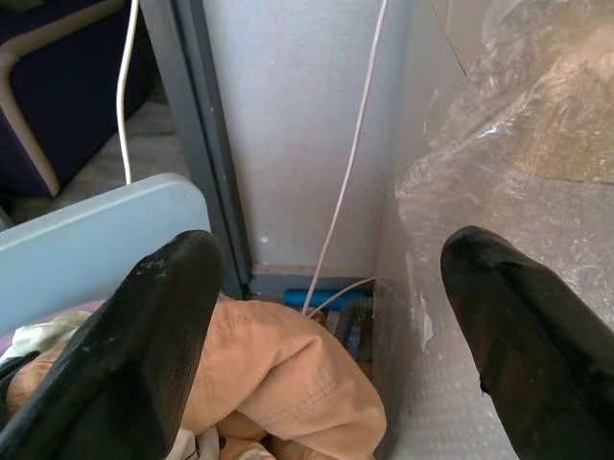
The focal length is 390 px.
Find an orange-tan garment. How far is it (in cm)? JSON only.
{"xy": [271, 364], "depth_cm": 24.5}
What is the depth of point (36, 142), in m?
1.120
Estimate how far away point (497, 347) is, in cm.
7.6
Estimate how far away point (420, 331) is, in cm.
27.0
